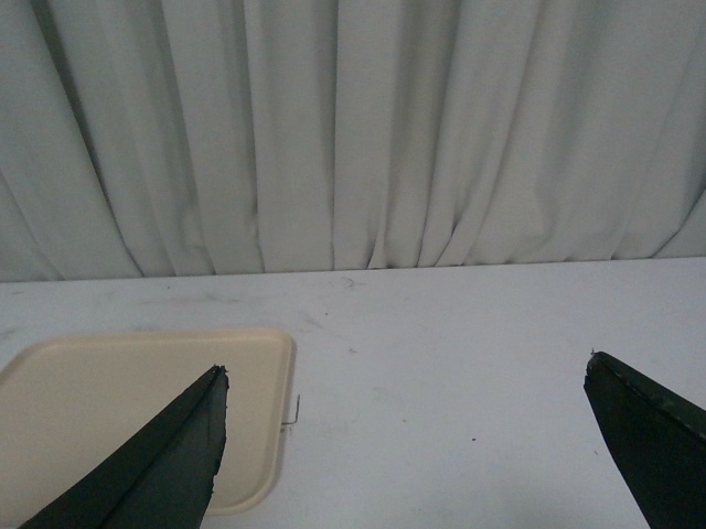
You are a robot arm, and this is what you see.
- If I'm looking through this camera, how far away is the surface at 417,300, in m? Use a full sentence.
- The depth of the surface at 417,300 is 0.585 meters.
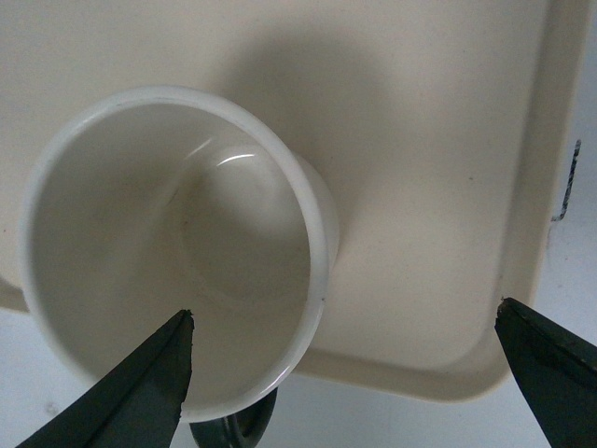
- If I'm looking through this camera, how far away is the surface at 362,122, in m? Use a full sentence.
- The depth of the surface at 362,122 is 0.169 meters.
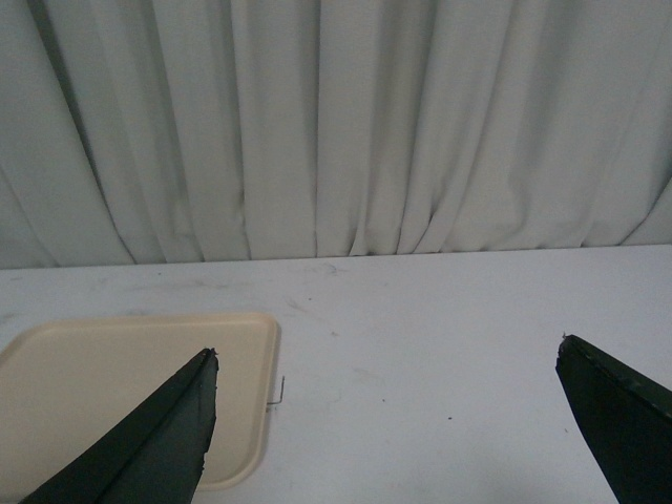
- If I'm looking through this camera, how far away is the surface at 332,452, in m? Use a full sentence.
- The depth of the surface at 332,452 is 0.365 meters.
